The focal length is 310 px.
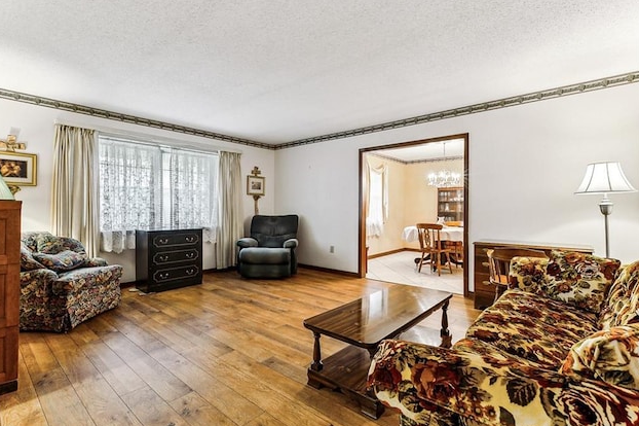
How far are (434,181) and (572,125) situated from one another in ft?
12.6

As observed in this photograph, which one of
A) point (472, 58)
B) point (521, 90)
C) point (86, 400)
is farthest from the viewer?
point (521, 90)

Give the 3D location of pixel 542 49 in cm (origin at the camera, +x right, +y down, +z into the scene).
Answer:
(177, -129, 246)

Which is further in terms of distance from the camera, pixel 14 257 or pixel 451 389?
pixel 14 257

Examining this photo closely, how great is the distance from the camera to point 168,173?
15.2ft

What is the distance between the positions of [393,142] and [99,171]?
4066 millimetres

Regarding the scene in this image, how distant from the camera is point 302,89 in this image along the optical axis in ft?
10.6

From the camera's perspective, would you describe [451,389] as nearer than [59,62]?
Yes

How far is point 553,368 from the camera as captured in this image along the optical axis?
1326 mm

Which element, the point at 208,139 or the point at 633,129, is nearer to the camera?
the point at 633,129

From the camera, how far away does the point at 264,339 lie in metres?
2.59

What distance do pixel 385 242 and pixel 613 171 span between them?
16.8 feet

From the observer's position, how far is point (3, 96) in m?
3.27

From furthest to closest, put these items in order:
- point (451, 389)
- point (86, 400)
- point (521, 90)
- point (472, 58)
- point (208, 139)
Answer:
point (208, 139) → point (521, 90) → point (472, 58) → point (86, 400) → point (451, 389)

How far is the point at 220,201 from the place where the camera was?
524 cm

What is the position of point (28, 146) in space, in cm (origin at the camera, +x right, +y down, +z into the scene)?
(-330, -75, 342)

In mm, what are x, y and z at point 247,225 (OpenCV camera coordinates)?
(-1385, 244, 5808)

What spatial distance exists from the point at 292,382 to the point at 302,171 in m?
4.27

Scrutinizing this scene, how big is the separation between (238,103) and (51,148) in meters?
2.27

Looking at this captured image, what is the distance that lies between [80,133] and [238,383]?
3696mm

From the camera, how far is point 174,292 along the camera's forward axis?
4013 mm

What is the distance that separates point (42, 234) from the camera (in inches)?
128

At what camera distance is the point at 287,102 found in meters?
3.66
